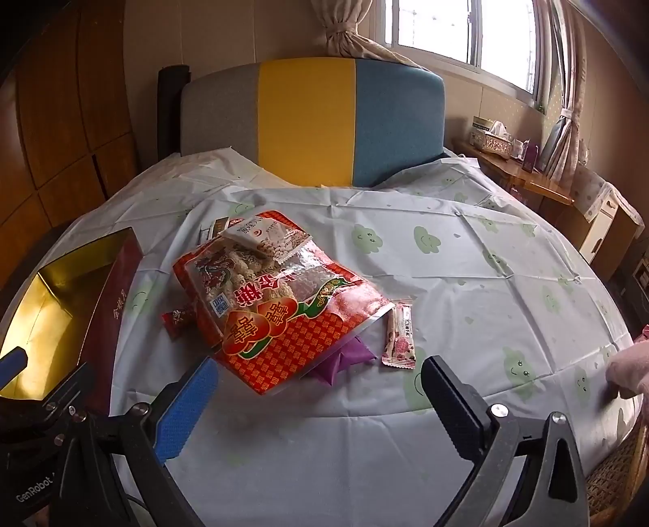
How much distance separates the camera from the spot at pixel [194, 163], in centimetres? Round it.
It's roughly 67 cm from the lens.
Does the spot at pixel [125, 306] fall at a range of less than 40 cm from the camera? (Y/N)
Y
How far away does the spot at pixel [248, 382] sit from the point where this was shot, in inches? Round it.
Close to 6 in.
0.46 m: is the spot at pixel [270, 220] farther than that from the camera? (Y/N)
N
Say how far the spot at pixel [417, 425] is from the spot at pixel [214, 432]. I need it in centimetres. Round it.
~16 cm
